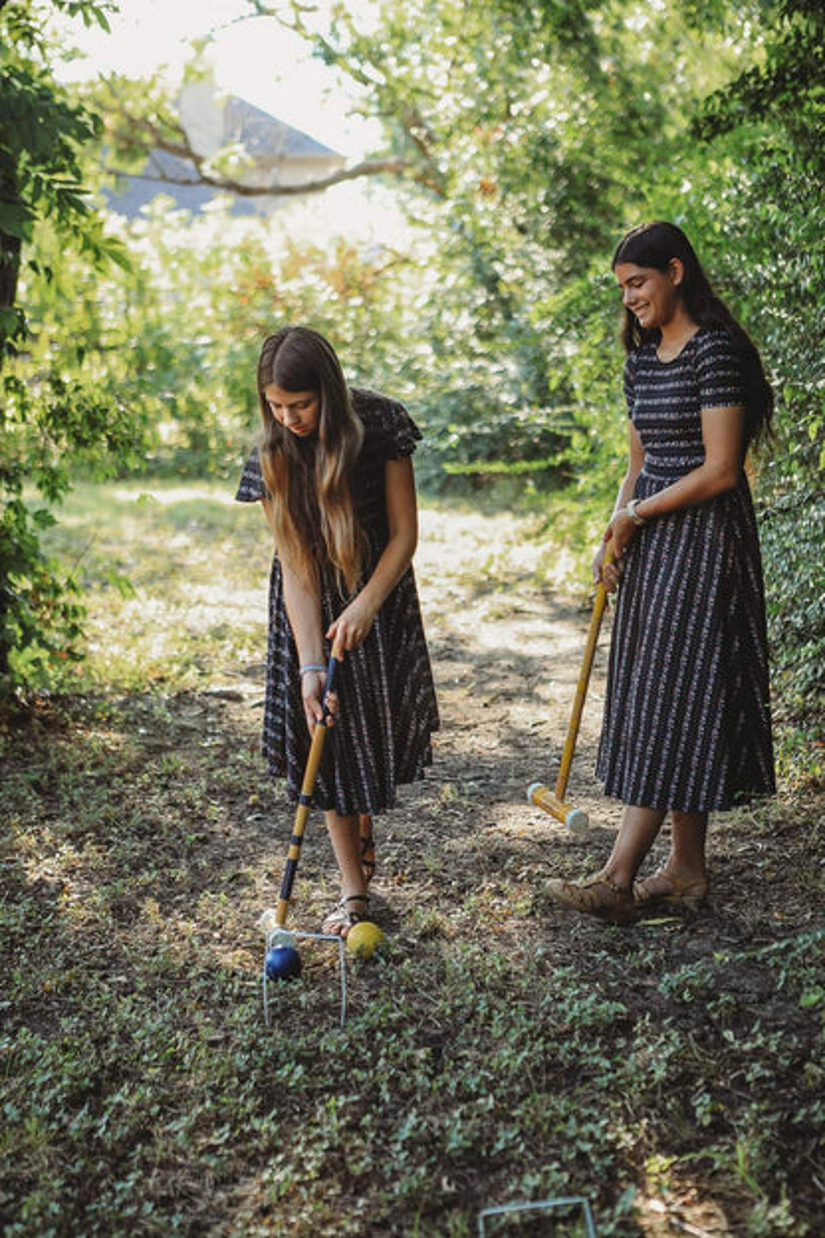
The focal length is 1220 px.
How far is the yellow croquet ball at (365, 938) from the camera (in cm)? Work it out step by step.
Opposite edges: (345, 940), (385, 940)
Real size: about 11.0 cm
Size in the image = 385 - 345 = 40 px
Depth = focal length * real size / size in the image = 1220 * 11.0 / 40 = 335.5 cm
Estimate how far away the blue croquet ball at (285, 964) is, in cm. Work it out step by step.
Opposite edges: (282, 941), (282, 980)
Real size: about 10.0 cm
Size in the image = 980 - 941 = 39 px
Depth = focal length * real size / size in the image = 1220 * 10.0 / 39 = 312.8 cm
